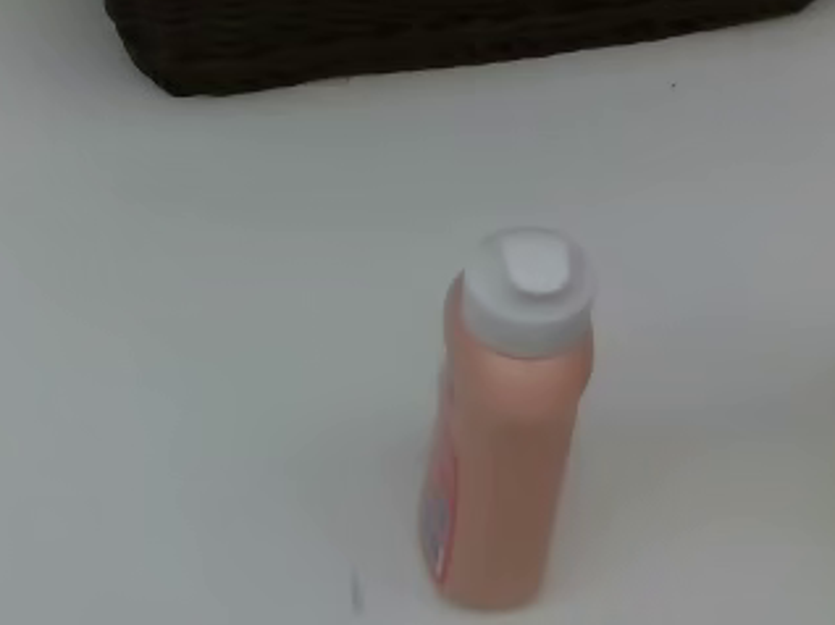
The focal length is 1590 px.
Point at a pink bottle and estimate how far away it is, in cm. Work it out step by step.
Location: (521, 308)
Edges: (440, 410), (573, 426)
Apparent size = √((573 − 440)² + (426 − 410)²) = 134 px
True size ≈ 3.1 cm
Depth = focal length × true size / apparent size = 1590 × 3.1 / 134 = 36.8 cm
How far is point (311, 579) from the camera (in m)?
0.431
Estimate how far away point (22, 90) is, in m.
0.548
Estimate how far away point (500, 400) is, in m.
0.354
